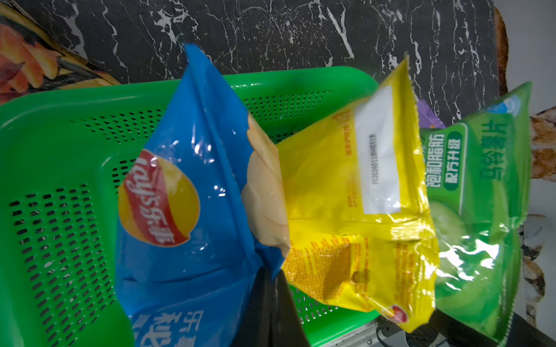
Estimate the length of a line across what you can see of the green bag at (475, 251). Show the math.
True span: about 15.1 cm
Edges: (475, 113), (476, 330)
Span in pixels = sqrt((476 - 475)^2 + (330 - 113)^2) = 217 px
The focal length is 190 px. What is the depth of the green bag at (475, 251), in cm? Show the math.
Depth = focal length * true span / span in pixels = 190 * 15.1 / 217 = 13.2 cm
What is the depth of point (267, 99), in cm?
18.9
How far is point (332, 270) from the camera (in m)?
0.14
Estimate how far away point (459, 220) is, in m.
0.14
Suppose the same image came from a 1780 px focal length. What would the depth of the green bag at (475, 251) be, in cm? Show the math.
Depth = focal length * true span / span in pixels = 1780 * 15.1 / 217 = 123.9 cm
